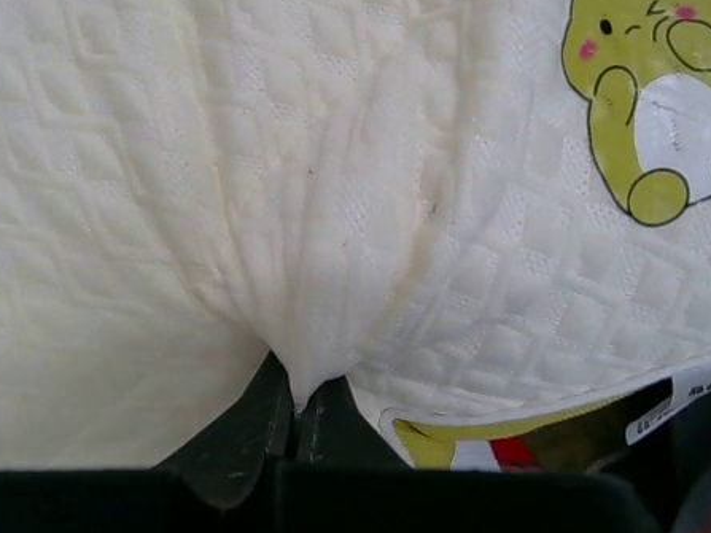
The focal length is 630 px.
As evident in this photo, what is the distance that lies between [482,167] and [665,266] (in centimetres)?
5.7

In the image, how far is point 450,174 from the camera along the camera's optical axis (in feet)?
0.444

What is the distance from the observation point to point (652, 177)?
157 millimetres

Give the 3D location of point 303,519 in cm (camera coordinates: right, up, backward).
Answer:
(-0.3, -1.3, -3.2)

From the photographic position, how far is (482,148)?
138mm

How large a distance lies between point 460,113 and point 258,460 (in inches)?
3.55

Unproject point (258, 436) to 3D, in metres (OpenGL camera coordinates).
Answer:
(-0.014, -0.025, -0.091)

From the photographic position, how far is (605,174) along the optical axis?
15.4 centimetres

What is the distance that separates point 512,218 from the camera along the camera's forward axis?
0.140m

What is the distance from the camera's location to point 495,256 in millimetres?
137

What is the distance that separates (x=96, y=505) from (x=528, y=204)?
0.125 meters

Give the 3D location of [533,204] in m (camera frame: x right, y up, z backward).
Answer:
(0.040, 0.014, -0.143)

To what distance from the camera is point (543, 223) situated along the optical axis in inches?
5.63

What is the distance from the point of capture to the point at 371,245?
0.127m

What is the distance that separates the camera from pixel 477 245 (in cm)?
13.5

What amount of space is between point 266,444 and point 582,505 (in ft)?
0.204
